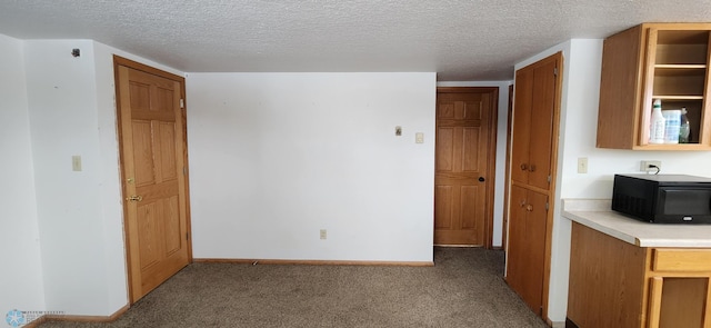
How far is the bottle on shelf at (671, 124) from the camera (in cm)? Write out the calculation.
Opposite edges: (671, 109), (673, 143)
Physical size ≈ 20.5 cm
Size in the image = √((673 − 671)² + (143 − 109)²) = 34 px
Focal length ≈ 300 px
Depth = focal length × physical size ÷ size in the image = 300 × 20.5 ÷ 34 = 180.9 cm
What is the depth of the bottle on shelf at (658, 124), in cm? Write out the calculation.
Opposite edges: (659, 99), (656, 143)
Physical size ≈ 26.7 cm
Size in the image = √((659 − 656)² + (143 − 99)²) = 44 px
Depth = focal length × physical size ÷ size in the image = 300 × 26.7 ÷ 44 = 182.0 cm
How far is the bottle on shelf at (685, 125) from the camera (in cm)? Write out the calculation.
Opposite edges: (685, 107), (682, 143)
Physical size ≈ 22.0 cm
Size in the image = √((685 − 682)² + (143 − 107)²) = 36 px
Depth = focal length × physical size ÷ size in the image = 300 × 22.0 ÷ 36 = 183.3 cm
